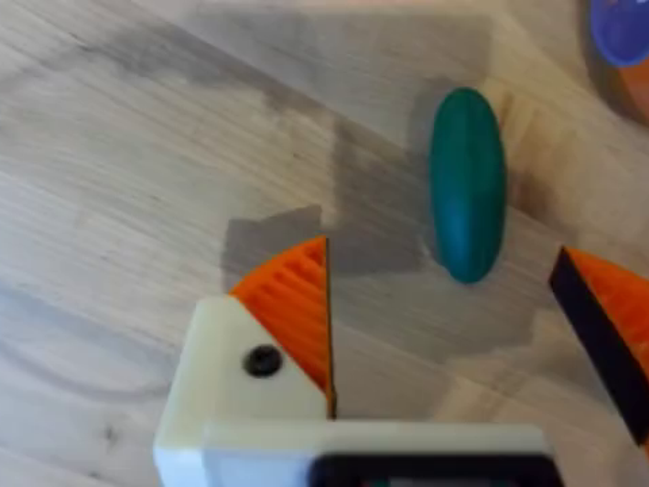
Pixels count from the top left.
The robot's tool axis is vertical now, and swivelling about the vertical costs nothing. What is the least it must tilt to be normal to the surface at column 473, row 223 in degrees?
11 deg.
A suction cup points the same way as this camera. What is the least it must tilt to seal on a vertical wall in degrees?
74 deg.
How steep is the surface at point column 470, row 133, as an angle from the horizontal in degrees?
19 deg.
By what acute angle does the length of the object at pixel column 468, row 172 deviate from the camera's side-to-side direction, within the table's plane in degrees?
84 deg.
